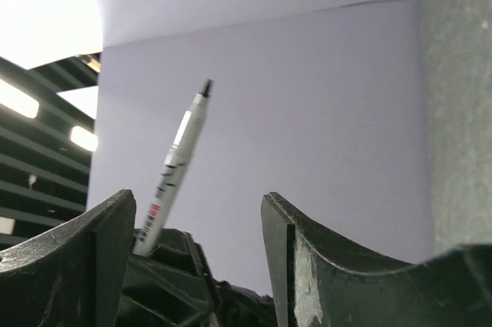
To reach the white pen at column 176, row 162, the hand has to go left.
In the pointing direction, the distance still to close between the jaws and the white pen at column 176, row 162 is 2 cm.
